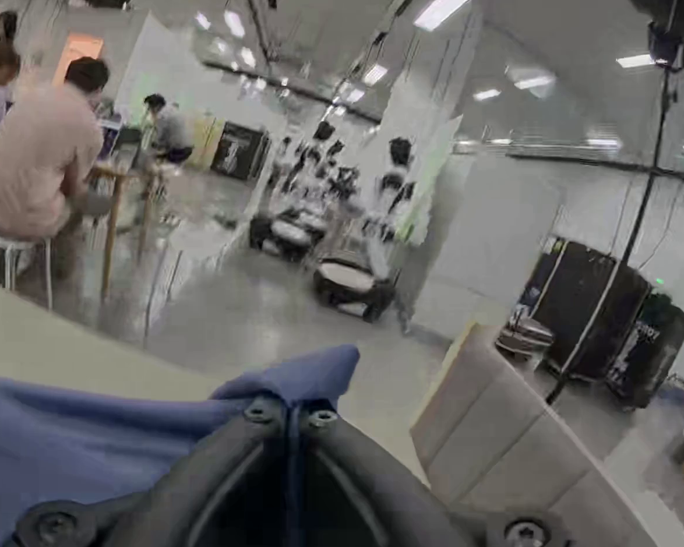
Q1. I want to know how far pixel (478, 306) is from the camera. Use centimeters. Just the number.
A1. 297

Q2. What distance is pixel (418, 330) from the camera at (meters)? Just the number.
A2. 3.03

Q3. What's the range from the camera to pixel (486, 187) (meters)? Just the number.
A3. 2.65

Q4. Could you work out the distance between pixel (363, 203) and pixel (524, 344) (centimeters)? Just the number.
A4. 234

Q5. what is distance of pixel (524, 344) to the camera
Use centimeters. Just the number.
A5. 323

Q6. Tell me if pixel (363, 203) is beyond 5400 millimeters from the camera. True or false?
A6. False

